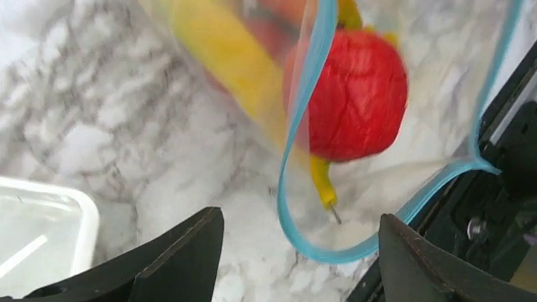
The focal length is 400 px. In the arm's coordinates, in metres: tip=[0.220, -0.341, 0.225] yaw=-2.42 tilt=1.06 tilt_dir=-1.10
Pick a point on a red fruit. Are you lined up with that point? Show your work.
Red fruit: pixel (357, 103)
Spot straight below the gripper: (211, 226)
Offset right in the picture ≈ 0.033 m
Offset up in the picture ≈ 0.054 m
Picture right, in the arm's axes = (cos(yaw), sin(yaw)) = (cos(-2.42), sin(-2.42)) = (-0.751, -0.661)
Picture up, in the arm's axes = (-sin(yaw), cos(yaw)) = (0.661, -0.751)
Move = offset right × picture right + offset up × picture up = 0.033 × (-0.751, -0.661) + 0.054 × (0.661, -0.751) = (0.011, -0.062) m
Goal = tip + move = (0.220, -0.341) + (0.011, -0.062) = (0.231, -0.403) m
Length of the move = √(0.011² + (-0.062)²) = 0.063 m
Lined up (within 0.02 m)? 0.063 ≥ 0.02, so no
